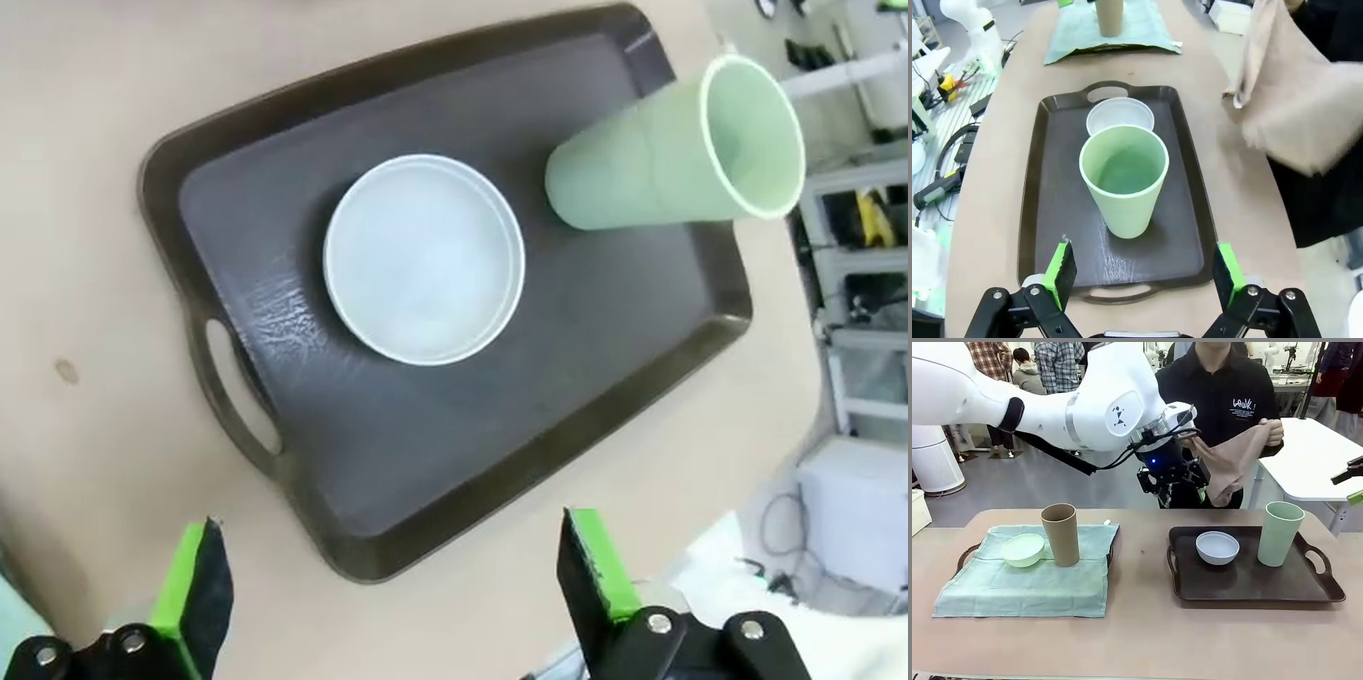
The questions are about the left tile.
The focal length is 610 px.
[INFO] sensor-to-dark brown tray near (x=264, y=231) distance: 0.339 m
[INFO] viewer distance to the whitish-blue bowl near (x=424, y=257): 0.361 m
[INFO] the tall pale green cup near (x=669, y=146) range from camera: 0.285 m
